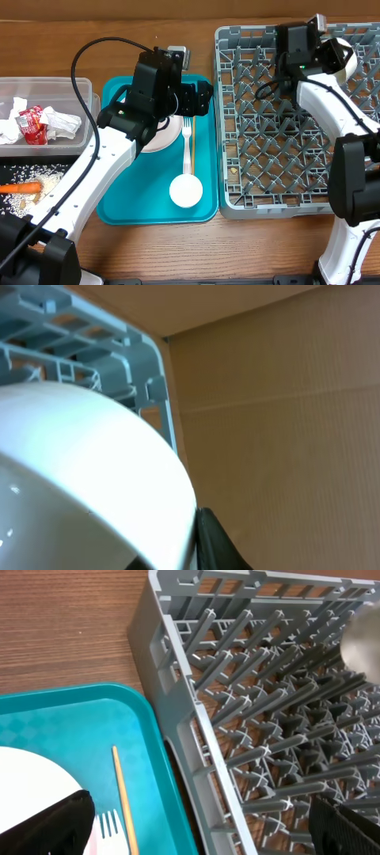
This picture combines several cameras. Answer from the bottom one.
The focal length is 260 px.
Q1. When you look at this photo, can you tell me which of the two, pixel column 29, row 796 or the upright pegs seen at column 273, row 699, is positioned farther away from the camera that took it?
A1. The upright pegs seen at column 273, row 699

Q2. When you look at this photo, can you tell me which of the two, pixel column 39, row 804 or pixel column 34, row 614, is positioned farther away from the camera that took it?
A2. Pixel column 34, row 614

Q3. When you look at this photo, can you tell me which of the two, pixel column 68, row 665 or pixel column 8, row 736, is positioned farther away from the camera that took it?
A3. Pixel column 68, row 665

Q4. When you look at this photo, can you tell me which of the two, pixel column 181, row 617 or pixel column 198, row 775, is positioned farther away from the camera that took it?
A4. Pixel column 181, row 617

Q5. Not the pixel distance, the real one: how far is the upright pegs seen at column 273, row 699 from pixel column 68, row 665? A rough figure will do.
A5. 24 cm

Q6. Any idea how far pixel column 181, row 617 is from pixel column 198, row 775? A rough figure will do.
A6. 22 cm

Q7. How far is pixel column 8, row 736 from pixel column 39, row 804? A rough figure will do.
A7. 7 cm

